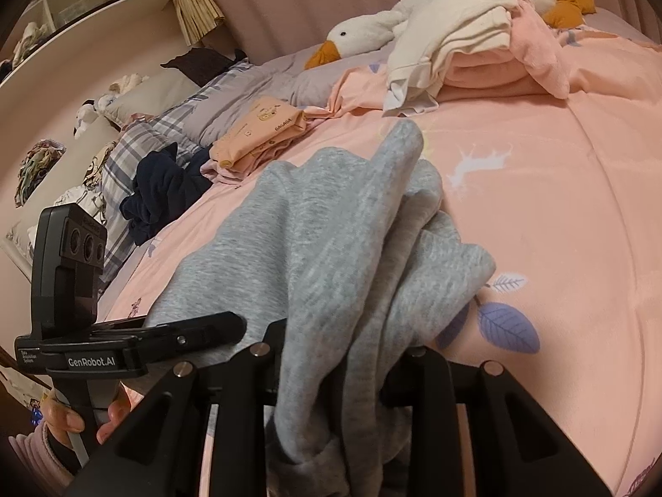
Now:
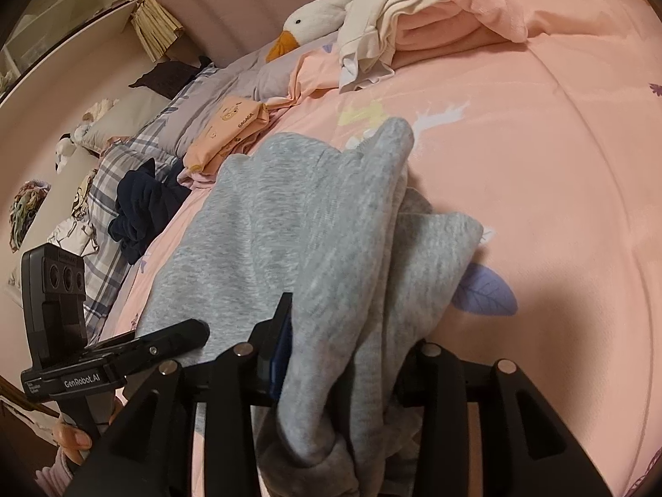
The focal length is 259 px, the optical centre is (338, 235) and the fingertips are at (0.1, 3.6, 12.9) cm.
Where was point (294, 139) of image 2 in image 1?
[343, 156]
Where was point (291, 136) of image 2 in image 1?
[341, 152]
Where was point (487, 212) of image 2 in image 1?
[522, 261]
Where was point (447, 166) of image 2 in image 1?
[487, 212]
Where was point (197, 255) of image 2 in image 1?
[244, 249]
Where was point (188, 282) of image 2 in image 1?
[230, 274]
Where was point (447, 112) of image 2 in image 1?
[489, 158]
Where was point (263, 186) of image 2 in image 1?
[307, 197]
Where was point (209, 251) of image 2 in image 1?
[258, 248]
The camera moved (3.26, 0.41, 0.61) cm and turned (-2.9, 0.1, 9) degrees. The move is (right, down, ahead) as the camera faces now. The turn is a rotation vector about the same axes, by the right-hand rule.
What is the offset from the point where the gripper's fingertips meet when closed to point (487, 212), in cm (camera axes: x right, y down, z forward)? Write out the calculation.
In image 1: (522, 261)
Lens distortion: too large to triangulate
Depth ≈ 12.6 cm
Right of the camera ≈ 8.3 cm
Down from the camera ≈ -1.3 cm
Offset = (right, down, depth) - fingertips = (8.3, -1.3, 12.6) - (0.1, 3.6, 12.9) = (8.2, -4.9, -0.3) cm
If I closed now, would that point be between the fingertips? no
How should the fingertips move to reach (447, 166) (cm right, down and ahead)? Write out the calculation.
In image 1: (487, 212)
Lens distortion: too large to triangulate
Depth ≈ 16.0 cm
Right of the camera ≈ 7.4 cm
Down from the camera ≈ -4.7 cm
Offset = (right, down, depth) - fingertips = (7.4, -4.7, 16.0) - (0.1, 3.6, 12.9) = (7.3, -8.3, 3.1) cm
If I closed now, would that point be between the fingertips? no
